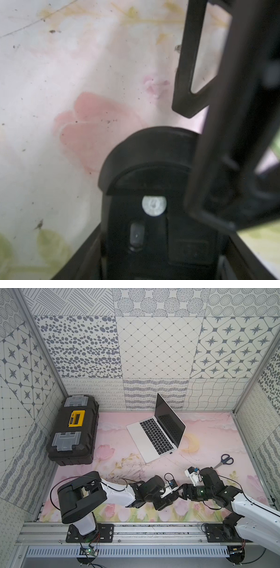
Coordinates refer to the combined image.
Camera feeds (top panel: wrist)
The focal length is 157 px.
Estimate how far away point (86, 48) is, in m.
0.135
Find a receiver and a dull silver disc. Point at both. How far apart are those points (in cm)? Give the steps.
Receiver: at (136, 233), depth ~ 6.6 cm
Dull silver disc: at (153, 205), depth ~ 6.5 cm
Offset in the image plane ~ 1.4 cm
Depth offset = 6.6 - 6.5 = 0.1 cm
Straight-line distance = sqrt(offset in the image plane**2 + depth offset**2) = sqrt(1.4**2 + 0.1**2) = 1.4 cm
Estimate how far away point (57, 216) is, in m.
0.098
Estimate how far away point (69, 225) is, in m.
0.098
